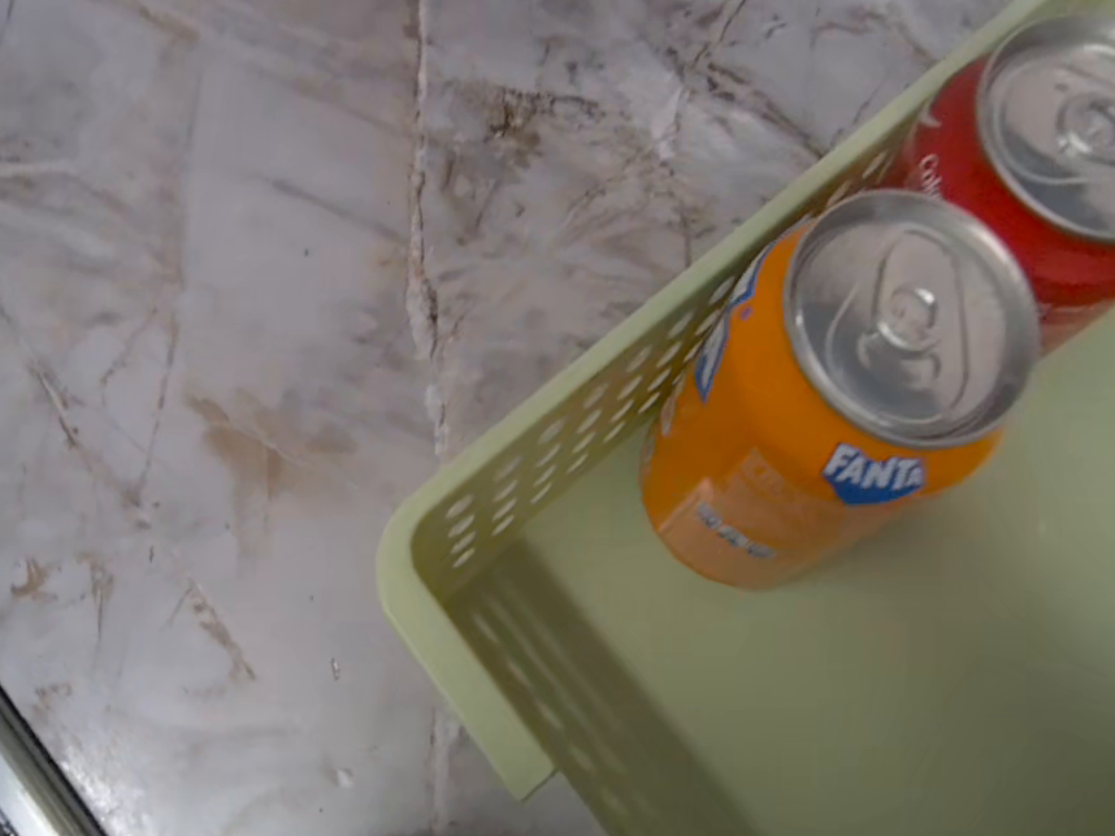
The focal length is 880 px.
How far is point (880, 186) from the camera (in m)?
0.228
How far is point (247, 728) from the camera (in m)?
0.268
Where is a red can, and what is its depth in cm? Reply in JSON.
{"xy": [1067, 134], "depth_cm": 19.3}
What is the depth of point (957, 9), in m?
0.343
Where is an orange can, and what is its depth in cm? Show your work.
Position in the image: (868, 351)
Edges: (755, 258), (903, 510)
Apparent size = √((903 − 755)² + (510 − 258)²) = 292 px
Physical size ≈ 6.0 cm
Distance = focal length × physical size / apparent size = 880 × 6.0 / 292 = 18.1 cm
